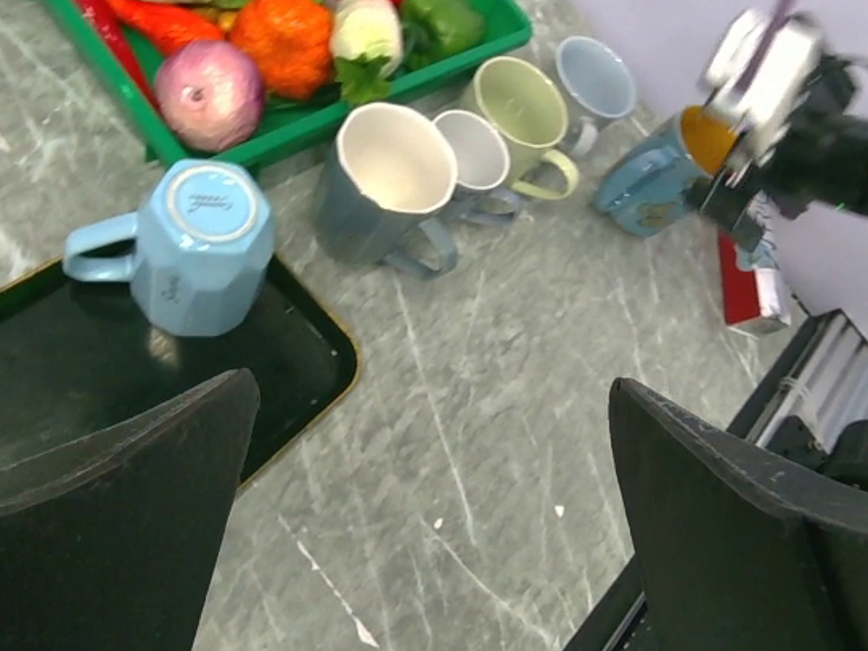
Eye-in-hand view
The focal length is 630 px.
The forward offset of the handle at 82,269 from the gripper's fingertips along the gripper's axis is 180 millimetres.
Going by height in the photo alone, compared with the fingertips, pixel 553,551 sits lower.
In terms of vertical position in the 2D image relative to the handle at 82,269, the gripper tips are further down.
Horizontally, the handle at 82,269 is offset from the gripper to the left.
